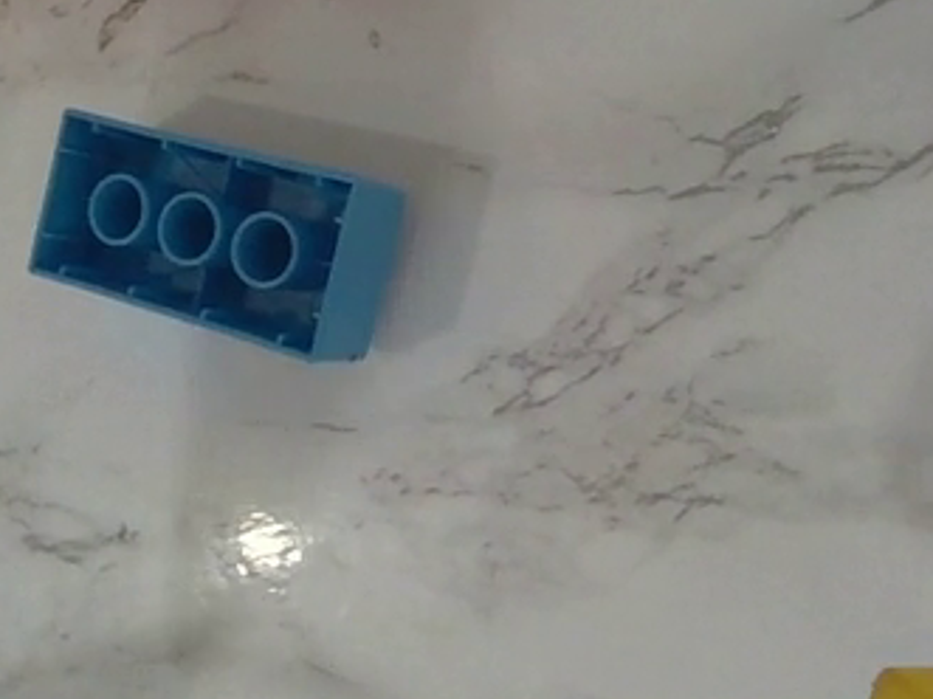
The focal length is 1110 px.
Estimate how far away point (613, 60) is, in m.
0.189
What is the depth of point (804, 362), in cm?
17.5
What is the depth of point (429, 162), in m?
0.201
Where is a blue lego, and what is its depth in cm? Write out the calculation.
Position in the image: (229, 240)
Opposite edges: (46, 201), (387, 280)
Size in the image = √((387 - 46)² + (280 - 201)²) = 350 px
Physical size ≈ 6.6 cm
Distance from the camera = focal length × physical size / size in the image = 1110 × 6.6 / 350 = 20.9 cm
